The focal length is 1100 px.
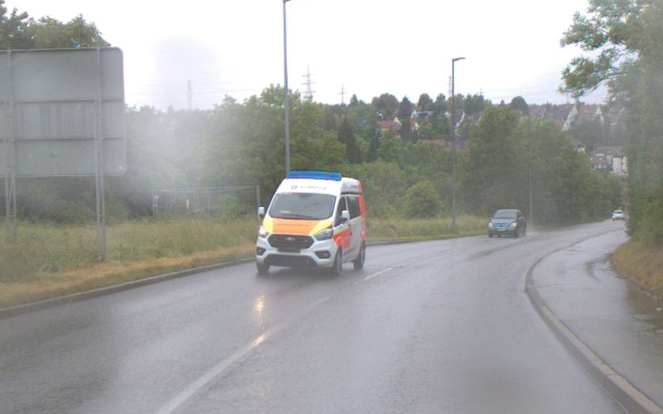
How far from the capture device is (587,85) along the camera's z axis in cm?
3685

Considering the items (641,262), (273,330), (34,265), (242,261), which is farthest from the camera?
(242,261)

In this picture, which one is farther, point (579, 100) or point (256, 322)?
point (579, 100)

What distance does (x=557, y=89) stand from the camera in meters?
39.3

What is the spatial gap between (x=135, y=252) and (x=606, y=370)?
16354 mm

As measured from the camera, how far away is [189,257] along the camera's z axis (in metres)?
27.1

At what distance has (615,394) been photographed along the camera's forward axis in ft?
31.7

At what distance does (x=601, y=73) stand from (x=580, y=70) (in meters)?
1.01

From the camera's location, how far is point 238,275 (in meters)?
24.9

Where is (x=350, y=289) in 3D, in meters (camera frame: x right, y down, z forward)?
(0.38, 1.58, 22.02)

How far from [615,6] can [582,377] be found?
30130 millimetres

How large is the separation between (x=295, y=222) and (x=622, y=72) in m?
16.4

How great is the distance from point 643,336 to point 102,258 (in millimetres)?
12934

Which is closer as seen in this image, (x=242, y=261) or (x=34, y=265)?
(x=34, y=265)

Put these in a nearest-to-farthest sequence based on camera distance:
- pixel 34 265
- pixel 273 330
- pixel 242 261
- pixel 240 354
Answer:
1. pixel 240 354
2. pixel 273 330
3. pixel 34 265
4. pixel 242 261

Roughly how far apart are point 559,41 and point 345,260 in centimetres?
1458

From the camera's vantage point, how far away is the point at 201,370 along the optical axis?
10.6 m

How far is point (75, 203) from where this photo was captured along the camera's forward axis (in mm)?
46005

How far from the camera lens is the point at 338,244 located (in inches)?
1030

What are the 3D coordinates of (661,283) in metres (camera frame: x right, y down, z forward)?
(6.32, 1.39, 20.76)

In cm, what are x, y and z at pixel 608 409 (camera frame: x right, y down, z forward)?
(233, 163, 913)

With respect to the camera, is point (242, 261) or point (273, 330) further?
point (242, 261)

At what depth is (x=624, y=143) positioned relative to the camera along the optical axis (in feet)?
119
